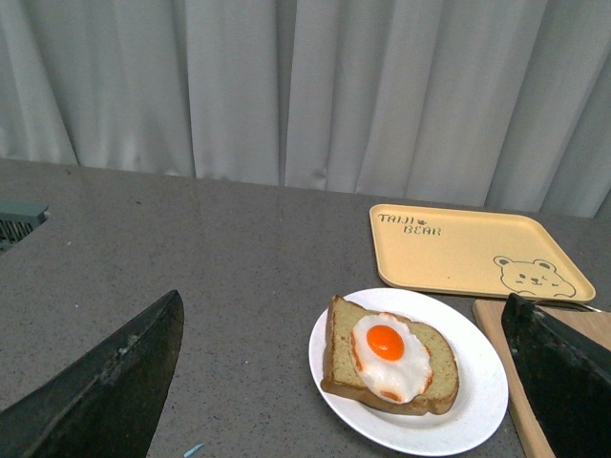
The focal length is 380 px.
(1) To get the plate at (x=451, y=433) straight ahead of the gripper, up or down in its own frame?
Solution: To aim directly at the plate at (x=451, y=433), the end effector must shift, in its own frame, down.
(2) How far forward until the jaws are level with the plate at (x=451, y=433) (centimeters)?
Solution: 12.3 centimeters more.
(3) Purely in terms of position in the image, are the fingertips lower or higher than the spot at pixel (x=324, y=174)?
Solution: In the image, the fingertips appear lower than the spot at pixel (x=324, y=174).
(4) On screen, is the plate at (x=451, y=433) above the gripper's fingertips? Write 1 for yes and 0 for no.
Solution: 0.
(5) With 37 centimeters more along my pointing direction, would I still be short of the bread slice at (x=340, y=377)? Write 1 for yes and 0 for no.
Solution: 0
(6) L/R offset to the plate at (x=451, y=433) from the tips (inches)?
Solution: 4.7 inches to the right or so.
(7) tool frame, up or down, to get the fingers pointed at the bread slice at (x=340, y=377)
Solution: It's down in the gripper's frame.
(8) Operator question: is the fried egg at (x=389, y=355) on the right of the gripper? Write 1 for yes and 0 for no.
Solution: 1
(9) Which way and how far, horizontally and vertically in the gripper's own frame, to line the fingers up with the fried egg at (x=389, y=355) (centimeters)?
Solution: Shift 7.0 centimeters to the right and 21.5 centimeters down.
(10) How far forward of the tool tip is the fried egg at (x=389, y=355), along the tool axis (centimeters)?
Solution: Still 17.8 centimeters.
